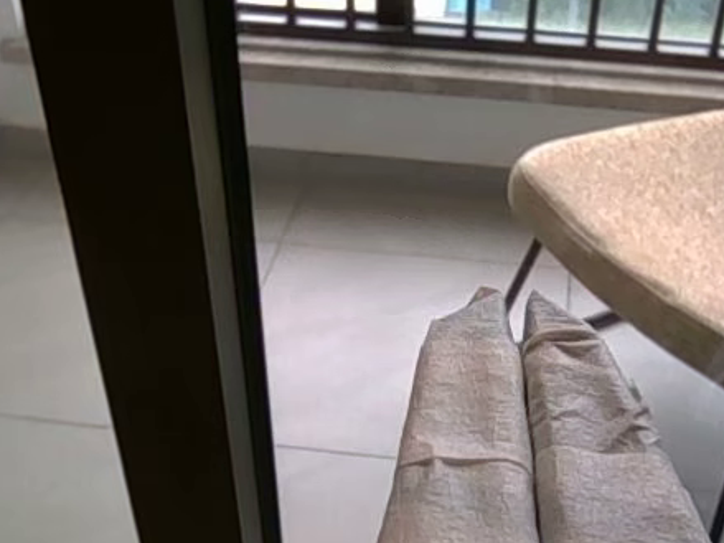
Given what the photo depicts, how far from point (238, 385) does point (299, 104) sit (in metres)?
1.496

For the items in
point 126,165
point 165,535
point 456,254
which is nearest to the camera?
point 126,165

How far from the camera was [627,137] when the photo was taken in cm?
159.9

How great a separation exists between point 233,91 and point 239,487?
0.887ft

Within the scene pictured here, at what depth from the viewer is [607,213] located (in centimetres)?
145.6

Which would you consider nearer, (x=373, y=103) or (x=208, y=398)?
(x=208, y=398)

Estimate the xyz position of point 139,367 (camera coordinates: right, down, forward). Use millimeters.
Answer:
(-139, 62, 680)

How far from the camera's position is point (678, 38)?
2.003 metres

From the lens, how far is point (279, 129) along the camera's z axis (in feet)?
7.182

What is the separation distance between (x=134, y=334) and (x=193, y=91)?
163mm

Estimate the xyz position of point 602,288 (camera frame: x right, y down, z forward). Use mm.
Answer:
(322, 25, 1419)

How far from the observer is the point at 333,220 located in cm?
207.7

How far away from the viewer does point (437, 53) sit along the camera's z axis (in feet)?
6.869

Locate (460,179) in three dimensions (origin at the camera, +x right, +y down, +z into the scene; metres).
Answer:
(0.199, -0.176, 2.155)

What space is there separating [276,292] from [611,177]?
0.660m

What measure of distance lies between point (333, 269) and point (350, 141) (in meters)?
0.328

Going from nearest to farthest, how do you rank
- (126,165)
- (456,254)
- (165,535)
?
(126,165), (165,535), (456,254)

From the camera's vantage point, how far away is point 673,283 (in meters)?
1.334

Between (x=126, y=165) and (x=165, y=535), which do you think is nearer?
(x=126, y=165)

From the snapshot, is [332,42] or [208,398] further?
[332,42]

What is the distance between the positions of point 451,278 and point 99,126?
4.528 ft

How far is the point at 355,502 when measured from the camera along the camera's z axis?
1.527 metres

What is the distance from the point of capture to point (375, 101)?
2111 mm
